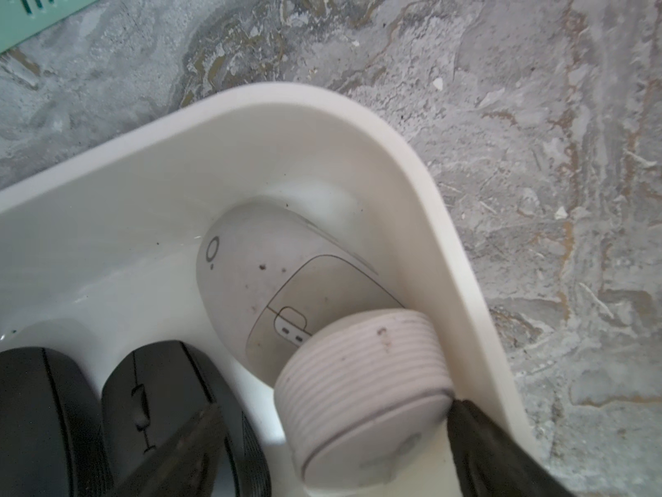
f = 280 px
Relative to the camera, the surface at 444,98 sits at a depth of 14 cm.
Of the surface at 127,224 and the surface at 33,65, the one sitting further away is the surface at 33,65.
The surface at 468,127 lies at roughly 14 cm from the camera.
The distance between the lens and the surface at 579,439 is 14 cm.
